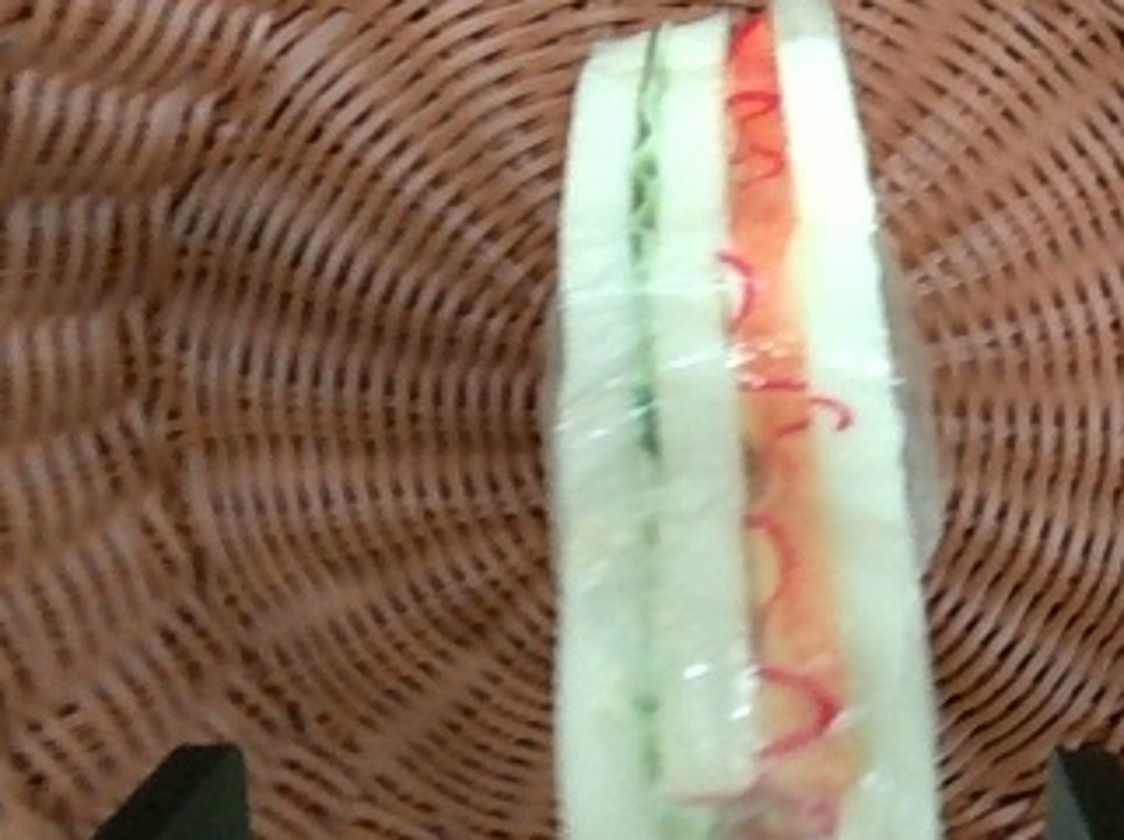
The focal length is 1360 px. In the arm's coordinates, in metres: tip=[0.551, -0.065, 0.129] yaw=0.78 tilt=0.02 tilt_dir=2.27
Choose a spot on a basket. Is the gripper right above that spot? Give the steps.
Basket: pixel (201, 257)
Going straight down, the gripper lands at: (659, 760)
Offset right in the image ≈ -0.098 m
Offset up in the image ≈ 0.053 m
Image right, in the arm's axes = (cos(yaw), sin(yaw)) = (cos(0.78), sin(0.78)) = (0.711, 0.703)
Image up, in the arm's axes = (-sin(yaw), cos(yaw)) = (-0.703, 0.711)
Move = offset right × image right + offset up × image up = -0.098 × (0.711, 0.703) + 0.053 × (-0.703, 0.711) = (-0.107, -0.031) m
Target = tip + move = (0.551, -0.065) + (-0.107, -0.031) = (0.444, -0.096) m
Length of the move = √((-0.107)² + (-0.031)²) = 0.111 m
Lined up (within 0.02 m)? 0.111 ≥ 0.02, so no
